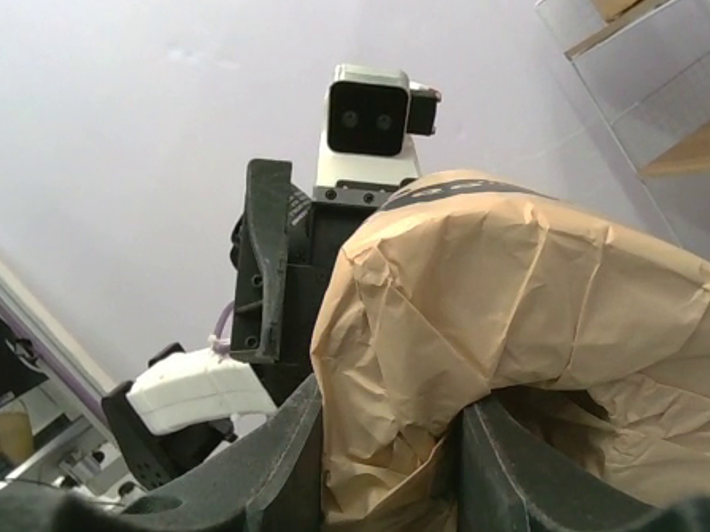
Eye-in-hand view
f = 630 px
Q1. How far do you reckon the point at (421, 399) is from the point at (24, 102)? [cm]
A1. Roughly 87.5 centimeters in a straight line.

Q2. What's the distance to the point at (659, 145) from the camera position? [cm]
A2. Somewhere near 81.6 centimeters.

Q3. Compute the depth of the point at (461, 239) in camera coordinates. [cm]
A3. Its depth is about 11.6 centimeters.

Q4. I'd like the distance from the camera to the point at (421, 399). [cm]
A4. Looks like 11.5 centimeters.

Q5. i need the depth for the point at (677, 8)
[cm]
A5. Roughly 79.2 centimeters.

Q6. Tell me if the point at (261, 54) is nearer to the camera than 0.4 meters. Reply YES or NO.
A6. NO

